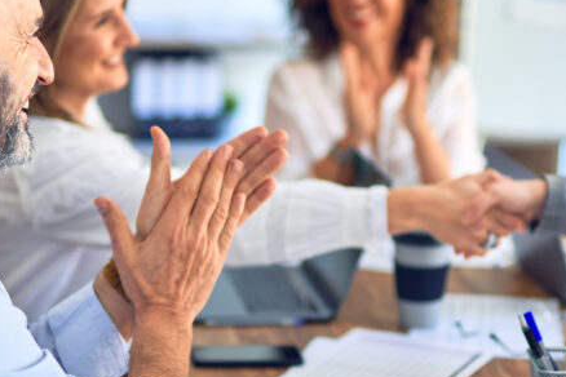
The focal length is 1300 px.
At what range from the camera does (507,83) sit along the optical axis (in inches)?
169

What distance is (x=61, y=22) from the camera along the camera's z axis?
7.32 feet

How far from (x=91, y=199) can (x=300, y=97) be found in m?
1.35

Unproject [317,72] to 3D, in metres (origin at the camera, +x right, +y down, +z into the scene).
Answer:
(0.09, -0.30, 3.41)

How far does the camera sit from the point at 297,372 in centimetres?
180

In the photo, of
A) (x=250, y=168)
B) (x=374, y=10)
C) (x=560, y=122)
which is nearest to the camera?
(x=250, y=168)

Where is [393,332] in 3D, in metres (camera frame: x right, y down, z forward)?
(0.17, 0.22, 2.01)

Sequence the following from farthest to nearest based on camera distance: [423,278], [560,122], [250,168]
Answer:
[560,122] > [423,278] > [250,168]

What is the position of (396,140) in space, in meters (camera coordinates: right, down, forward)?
(0.29, -0.12, 3.32)

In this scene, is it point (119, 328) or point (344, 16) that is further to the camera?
point (344, 16)

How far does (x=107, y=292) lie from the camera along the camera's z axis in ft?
5.59

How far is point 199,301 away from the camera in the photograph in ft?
5.08

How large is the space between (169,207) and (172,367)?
0.71 feet

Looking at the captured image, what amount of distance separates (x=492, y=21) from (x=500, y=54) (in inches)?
4.4

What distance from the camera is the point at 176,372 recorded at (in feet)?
4.76

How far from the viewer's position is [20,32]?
56.6 inches

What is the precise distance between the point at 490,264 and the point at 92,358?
976mm

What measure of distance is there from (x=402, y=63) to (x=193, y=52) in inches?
88.6

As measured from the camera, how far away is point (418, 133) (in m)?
3.19

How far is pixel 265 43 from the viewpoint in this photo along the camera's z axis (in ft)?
17.7

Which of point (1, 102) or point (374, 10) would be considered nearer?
point (1, 102)

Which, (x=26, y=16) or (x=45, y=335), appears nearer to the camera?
(x=26, y=16)

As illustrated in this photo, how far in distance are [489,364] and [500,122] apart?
2551mm
